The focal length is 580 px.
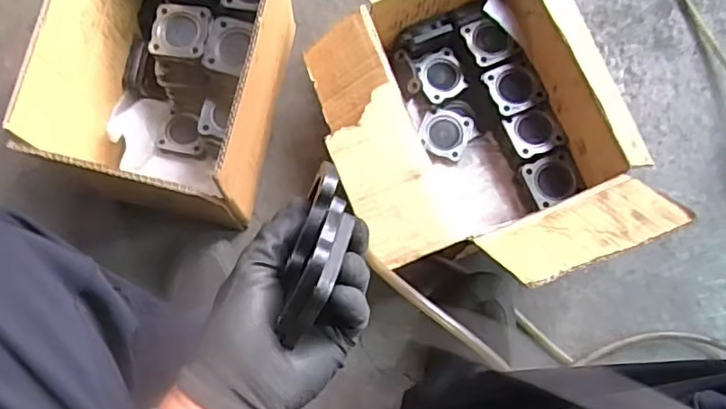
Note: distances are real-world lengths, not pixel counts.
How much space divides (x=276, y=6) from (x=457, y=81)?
10.91 inches

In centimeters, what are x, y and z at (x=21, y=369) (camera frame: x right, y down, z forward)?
(-18.2, 8.8, 31.0)

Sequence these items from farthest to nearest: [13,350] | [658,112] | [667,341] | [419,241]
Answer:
[658,112] > [667,341] > [419,241] > [13,350]

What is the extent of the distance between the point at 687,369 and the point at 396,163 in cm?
34.3

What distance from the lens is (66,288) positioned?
0.36 m

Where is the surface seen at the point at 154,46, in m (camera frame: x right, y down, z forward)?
(-0.254, -0.192, 0.709)

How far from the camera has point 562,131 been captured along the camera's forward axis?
0.77 m

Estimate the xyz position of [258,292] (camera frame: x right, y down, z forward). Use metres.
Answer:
(-0.063, 0.053, 0.350)

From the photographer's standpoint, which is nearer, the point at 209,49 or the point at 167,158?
the point at 209,49

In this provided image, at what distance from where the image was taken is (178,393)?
0.33 meters

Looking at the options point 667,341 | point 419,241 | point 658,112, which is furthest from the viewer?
point 658,112

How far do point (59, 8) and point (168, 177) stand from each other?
260mm

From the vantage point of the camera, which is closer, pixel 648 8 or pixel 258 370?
pixel 258 370

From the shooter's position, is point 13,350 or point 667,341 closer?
point 13,350

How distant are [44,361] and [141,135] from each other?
1.658 ft

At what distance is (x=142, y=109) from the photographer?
2.593ft

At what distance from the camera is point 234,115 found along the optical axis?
0.57 meters

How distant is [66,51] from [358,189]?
34.7 cm

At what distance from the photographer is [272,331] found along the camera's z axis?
1.134 ft

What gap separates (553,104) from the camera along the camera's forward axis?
2.511 ft

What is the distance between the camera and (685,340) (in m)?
0.74

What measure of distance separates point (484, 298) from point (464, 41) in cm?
34.6

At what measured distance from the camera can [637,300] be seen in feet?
2.53
